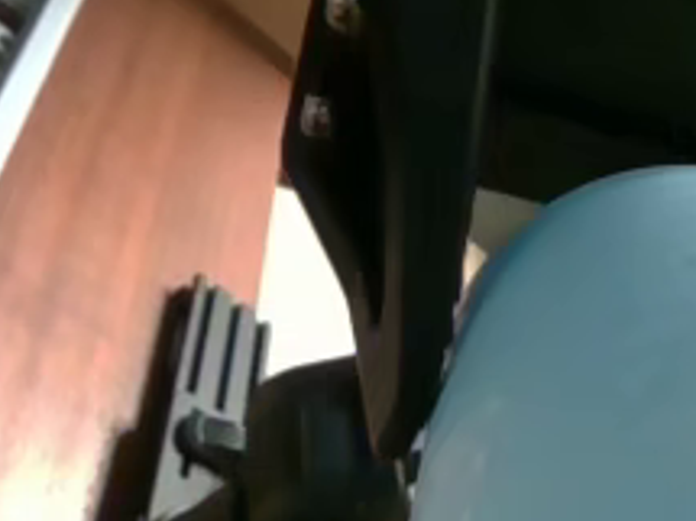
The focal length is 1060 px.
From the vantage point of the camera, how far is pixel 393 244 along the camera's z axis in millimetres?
121

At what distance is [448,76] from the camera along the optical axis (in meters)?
0.122

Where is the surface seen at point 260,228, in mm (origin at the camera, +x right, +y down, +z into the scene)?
(-61, -23, 751)

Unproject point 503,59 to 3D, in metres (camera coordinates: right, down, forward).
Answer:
(0.025, -0.033, 0.169)

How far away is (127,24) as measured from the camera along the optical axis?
0.772m

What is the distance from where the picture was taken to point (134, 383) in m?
0.578

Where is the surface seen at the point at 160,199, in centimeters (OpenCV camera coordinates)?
(-12.0, -4.0, 68.5)

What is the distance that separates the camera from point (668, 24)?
0.158 meters

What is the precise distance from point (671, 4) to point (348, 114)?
0.052 meters

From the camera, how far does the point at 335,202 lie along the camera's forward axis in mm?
150

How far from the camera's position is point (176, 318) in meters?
0.631

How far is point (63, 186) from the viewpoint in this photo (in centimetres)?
62.5

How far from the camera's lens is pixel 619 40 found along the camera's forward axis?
0.531ft
